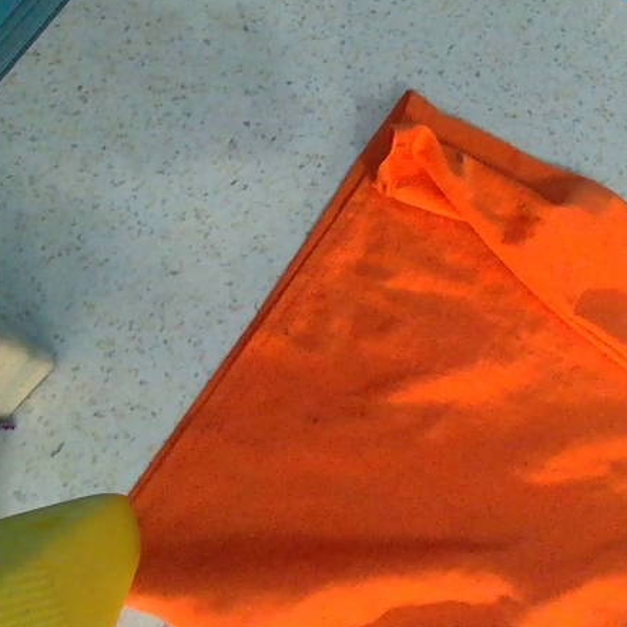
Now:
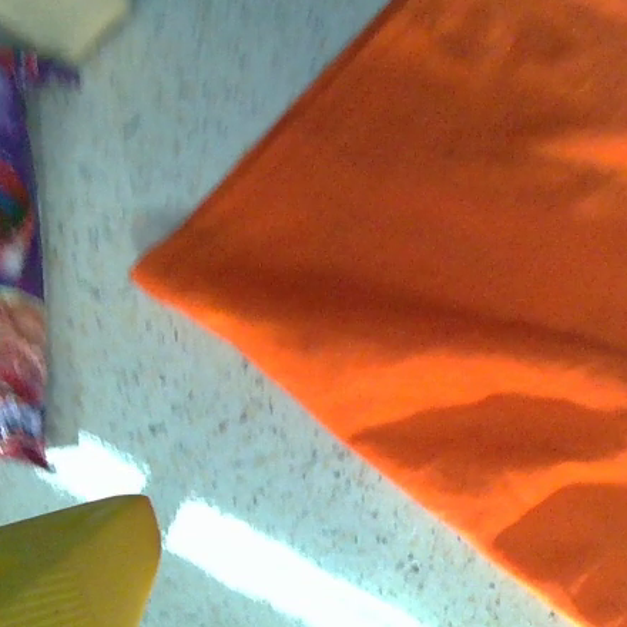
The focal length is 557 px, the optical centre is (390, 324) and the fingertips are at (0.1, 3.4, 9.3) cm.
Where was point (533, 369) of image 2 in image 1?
[417, 580]
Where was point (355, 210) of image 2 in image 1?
[248, 481]
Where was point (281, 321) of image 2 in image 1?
[196, 588]
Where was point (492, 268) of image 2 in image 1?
[368, 502]
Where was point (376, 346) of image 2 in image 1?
[280, 591]
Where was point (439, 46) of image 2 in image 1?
[295, 344]
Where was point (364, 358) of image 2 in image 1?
[271, 604]
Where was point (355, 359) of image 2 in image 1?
[264, 607]
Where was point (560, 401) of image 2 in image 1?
[447, 602]
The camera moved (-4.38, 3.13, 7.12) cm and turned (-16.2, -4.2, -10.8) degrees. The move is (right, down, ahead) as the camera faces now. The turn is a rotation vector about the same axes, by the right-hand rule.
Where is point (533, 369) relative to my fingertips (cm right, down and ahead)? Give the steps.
In image 1: (417, 580)
Lens distortion: small
Corrected for the turn = (417, 580) rotated by (16.2, 4.2, 10.8) degrees = (424, 412)
Shift in x = 424 - 533 = -109 px
Pixels from centre = 424 - 390 = 34 px
Depth = (focal length * move right - pixels from centre * move ahead) / shift = (557 * (-4.38) - 34 * 7.12) / (-109) = (-2439.66 - 242.08) / (-109) = -2681.74 / (-109) = 24.6 cm
Right of the camera = (x - centre x) * depth / focal length = (533 - 390) * 24.6 / 557 = 6.3 cm
Down from the camera = (y - centre y) * depth / focal length = (369 - 324) * 24.6 / 557 = 2.0 cm
From the fingertips = (right, down, depth) - fingertips = (6.3, 2.0, 24.6) - (0.1, 3.4, 9.3) = (6.2, -1.4, 15.3) cm
Would closing now pinch that exact spot? no
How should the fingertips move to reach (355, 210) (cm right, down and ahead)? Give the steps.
In image 1: (248, 481)
Lens distortion: small
Corrected for the turn = (248, 481) rotated by (16.2, 4.2, 10.8) degrees = (283, 295)
Shift in y = 295 - 210 = 85 px
Pixels from centre = 295 - 324 = -29 px
Depth = (focal length * move down - pixels from centre * move ahead) / shift = (557 * 3.13 - (-29) * 7.12) / 85 = (1743.41 - (-206.48)) / 85 = 1949.89 / 85 = 22.9 cm
Right of the camera = (x - centre x) * depth / focal length = (355 - 390) * 22.9 / 557 = -1.4 cm
Down from the camera = (y - centre y) * depth / focal length = (210 - 324) * 22.9 / 557 = -4.7 cm
From the fingertips = (right, down, depth) - fingertips = (-1.4, -4.7, 22.9) - (0.1, 3.4, 9.3) = (-1.5, -8.1, 13.6) cm
Would closing now pinch that exact spot? no
